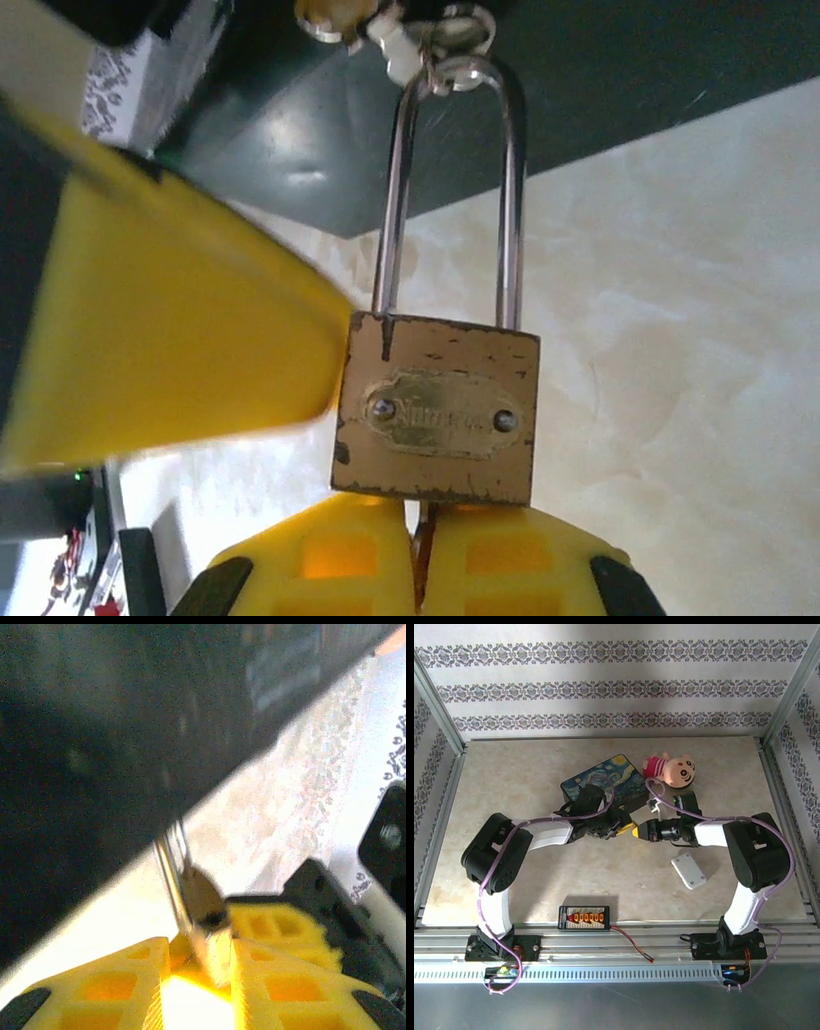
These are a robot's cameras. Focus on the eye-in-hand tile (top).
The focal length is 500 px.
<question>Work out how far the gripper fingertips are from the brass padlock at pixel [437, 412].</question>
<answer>Around 32 mm, I'd say.</answer>
